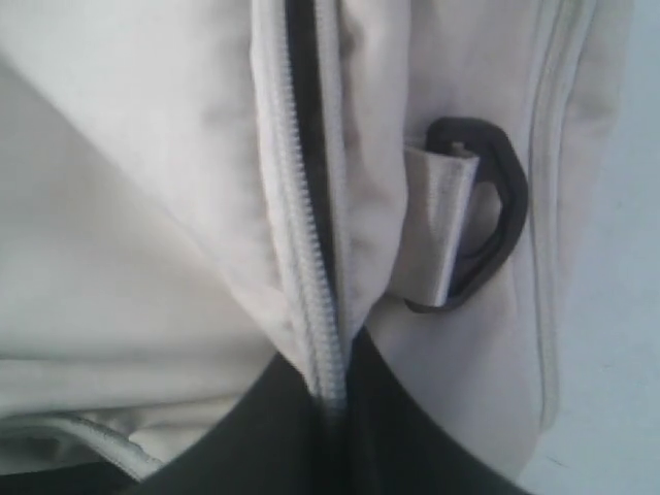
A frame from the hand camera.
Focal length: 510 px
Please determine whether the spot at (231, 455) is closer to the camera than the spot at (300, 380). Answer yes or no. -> yes
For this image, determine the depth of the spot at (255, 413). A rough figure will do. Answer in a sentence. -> It's about 78 millimetres away.
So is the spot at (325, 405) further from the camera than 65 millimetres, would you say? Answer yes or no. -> yes
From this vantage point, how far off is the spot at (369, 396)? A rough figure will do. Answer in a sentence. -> The camera is 84 millimetres from the spot at (369, 396).
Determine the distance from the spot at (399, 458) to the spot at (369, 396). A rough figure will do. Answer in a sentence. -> The distance is about 17 millimetres.
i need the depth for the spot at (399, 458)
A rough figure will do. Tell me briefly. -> Close to 67 millimetres.
